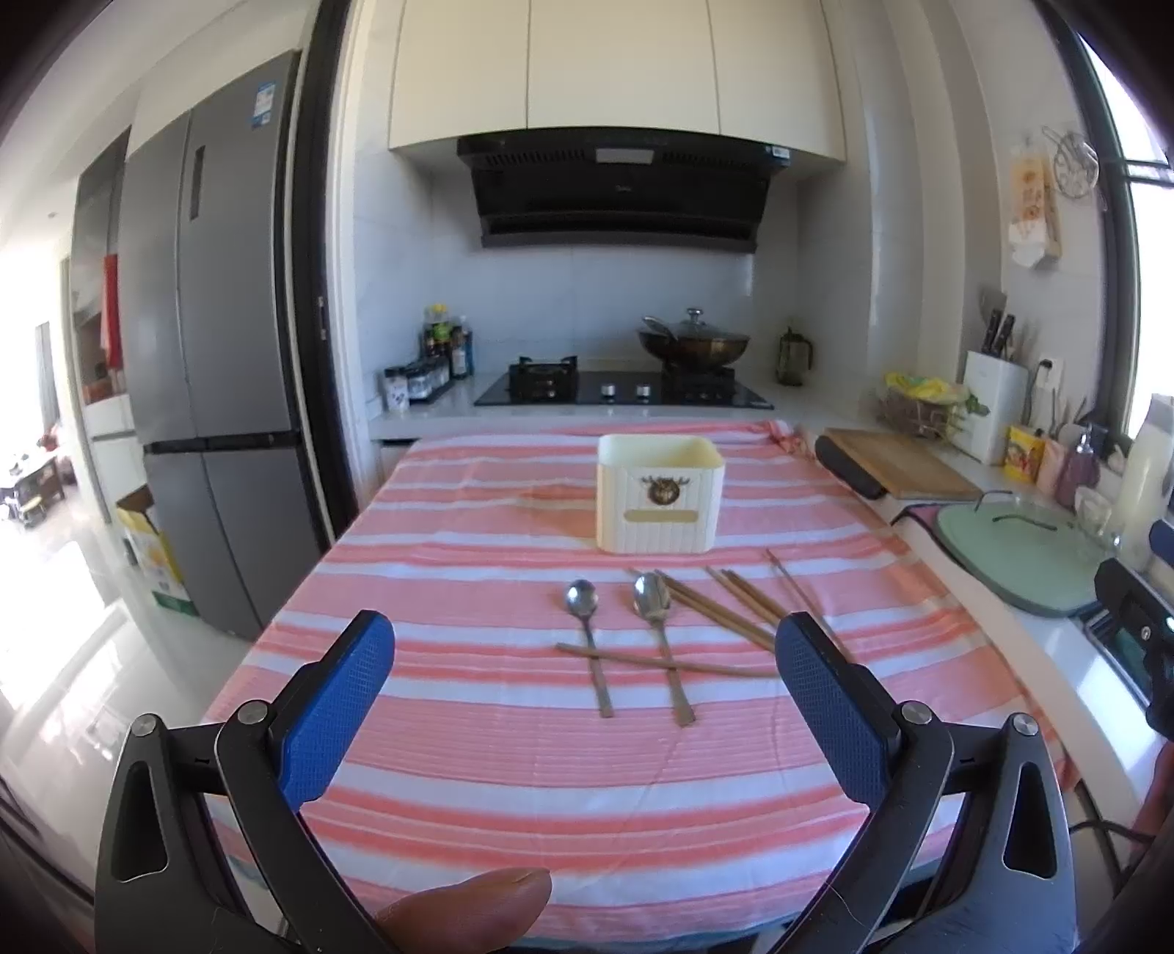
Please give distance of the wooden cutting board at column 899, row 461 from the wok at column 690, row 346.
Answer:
23.4 inches
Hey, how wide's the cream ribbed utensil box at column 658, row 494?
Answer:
6.2 inches
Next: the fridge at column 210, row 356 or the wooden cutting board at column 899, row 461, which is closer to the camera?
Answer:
the wooden cutting board
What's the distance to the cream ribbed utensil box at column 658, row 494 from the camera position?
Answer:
21.7 inches
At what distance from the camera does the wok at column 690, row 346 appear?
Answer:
42.9 inches
